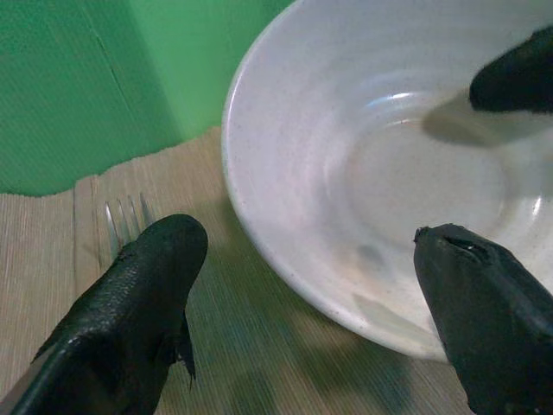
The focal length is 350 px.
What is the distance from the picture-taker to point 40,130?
211 millimetres

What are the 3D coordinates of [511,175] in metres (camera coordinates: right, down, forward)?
(0.102, -0.014, 0.154)

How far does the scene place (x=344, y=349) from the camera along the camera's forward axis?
0.135 m

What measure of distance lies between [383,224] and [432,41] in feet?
0.294

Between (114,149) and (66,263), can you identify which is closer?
(66,263)

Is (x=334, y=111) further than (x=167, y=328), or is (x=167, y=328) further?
(x=334, y=111)

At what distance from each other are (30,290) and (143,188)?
7.9 cm

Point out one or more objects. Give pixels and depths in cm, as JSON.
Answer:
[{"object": "metal fork", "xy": [126, 227], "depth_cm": 19.6}]

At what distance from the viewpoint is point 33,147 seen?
0.705 ft

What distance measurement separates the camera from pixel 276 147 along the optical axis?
0.150 metres

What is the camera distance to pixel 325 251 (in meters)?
0.138

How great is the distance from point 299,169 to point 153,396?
107mm

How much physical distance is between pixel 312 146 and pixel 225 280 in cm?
7.4

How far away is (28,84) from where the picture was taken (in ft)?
0.642

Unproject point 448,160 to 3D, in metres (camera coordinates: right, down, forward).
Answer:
(0.079, -0.022, 0.164)

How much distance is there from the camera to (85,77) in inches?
8.14

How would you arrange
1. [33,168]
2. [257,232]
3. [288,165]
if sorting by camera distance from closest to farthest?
[257,232] < [288,165] < [33,168]

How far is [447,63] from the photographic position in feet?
0.546
